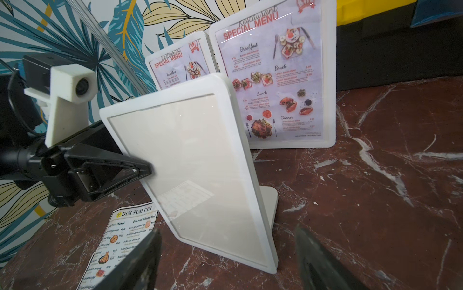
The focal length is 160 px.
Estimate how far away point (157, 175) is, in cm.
20.1
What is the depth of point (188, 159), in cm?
16.3
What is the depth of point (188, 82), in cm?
12.1
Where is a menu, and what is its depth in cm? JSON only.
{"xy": [270, 45], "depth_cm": 23.3}
